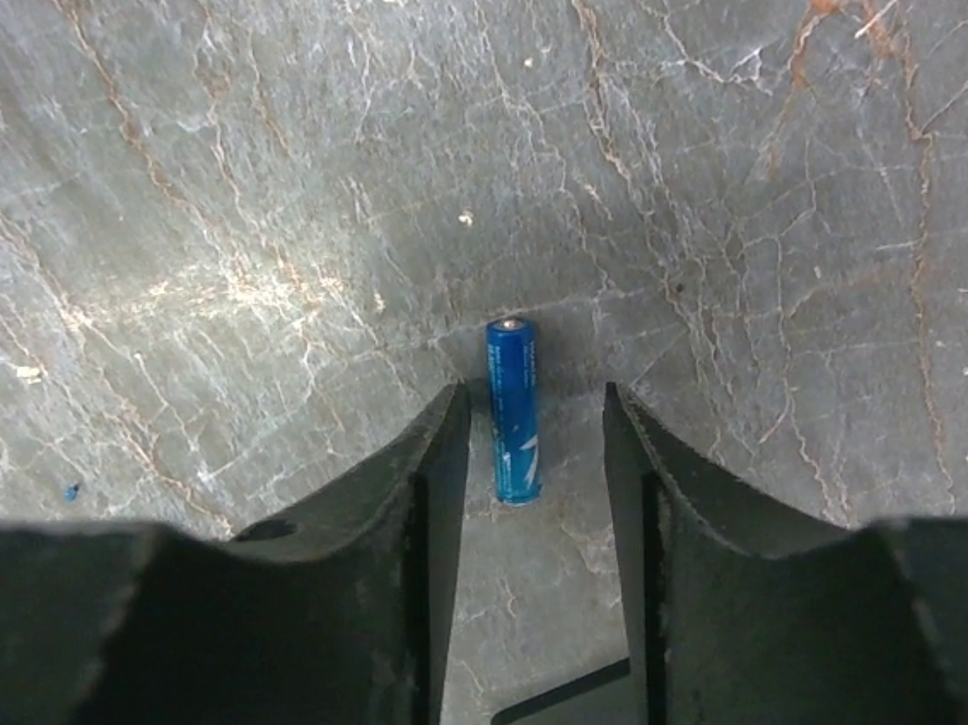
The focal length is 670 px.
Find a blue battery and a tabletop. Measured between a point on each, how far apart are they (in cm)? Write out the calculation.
Blue battery: pixel (513, 418), depth: about 14.7 cm
Tabletop: pixel (769, 162), depth: about 14.7 cm
Difference in the image plane: about 8.0 cm
Depth difference = 14.7 - 14.7 = 0.0 cm
Straight-line distance = sqrt(difference in the image plane^2 + depth difference^2) = sqrt(8.0^2 + 0.0^2) = 8.0 cm
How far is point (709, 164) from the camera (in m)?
0.145
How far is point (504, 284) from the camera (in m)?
0.146
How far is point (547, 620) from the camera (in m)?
0.175
